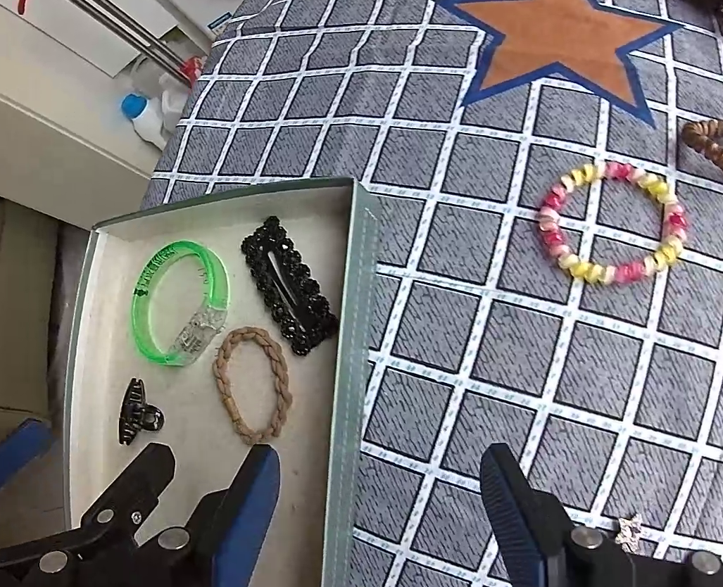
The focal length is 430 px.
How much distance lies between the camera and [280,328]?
226 mm

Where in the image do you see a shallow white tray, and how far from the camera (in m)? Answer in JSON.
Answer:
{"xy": [351, 358], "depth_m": 0.187}

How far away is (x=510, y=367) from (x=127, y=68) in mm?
1240

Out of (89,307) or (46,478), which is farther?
(46,478)

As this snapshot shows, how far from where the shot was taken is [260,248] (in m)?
0.242

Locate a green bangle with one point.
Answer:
[182, 302]

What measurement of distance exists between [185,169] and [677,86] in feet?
1.083

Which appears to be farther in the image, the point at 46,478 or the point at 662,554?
the point at 46,478

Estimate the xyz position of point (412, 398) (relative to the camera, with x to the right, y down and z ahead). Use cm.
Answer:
(2.4, 4.9, 19.7)

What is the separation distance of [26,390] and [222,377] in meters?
1.095

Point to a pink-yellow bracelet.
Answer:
[612, 224]

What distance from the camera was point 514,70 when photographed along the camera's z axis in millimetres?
218

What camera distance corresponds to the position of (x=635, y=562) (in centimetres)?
6.2

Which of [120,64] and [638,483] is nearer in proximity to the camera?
[638,483]

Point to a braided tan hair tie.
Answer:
(253,386)

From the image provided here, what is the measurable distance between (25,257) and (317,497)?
4.169ft

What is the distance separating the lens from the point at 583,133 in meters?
0.195

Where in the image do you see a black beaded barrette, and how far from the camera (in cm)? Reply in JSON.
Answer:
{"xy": [291, 288], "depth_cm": 22.3}

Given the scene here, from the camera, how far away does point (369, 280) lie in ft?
0.679

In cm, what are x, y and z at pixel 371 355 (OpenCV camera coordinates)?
(0.5, 3.0, 21.0)

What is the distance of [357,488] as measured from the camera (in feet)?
0.639

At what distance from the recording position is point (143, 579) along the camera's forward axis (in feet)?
0.191
